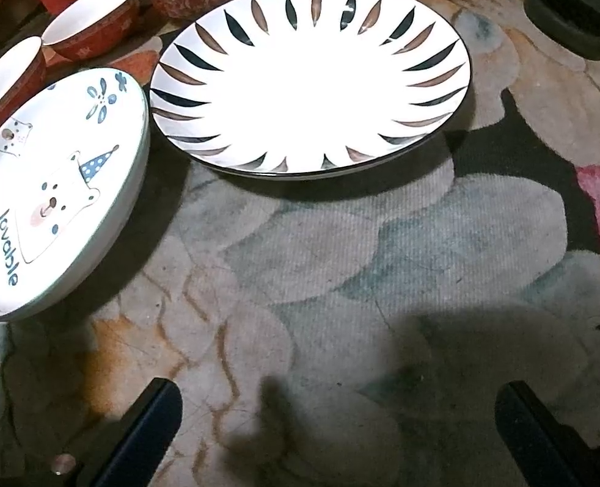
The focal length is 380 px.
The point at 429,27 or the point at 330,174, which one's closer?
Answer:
the point at 330,174
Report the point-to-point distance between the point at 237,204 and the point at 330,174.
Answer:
5.8cm
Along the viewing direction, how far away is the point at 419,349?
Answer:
15.9cm
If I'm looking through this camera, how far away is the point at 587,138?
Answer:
19.9cm
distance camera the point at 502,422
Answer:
9.3cm
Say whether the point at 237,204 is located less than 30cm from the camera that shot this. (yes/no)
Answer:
yes
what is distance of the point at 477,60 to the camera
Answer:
23.6cm
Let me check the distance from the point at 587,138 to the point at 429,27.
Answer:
13.5cm
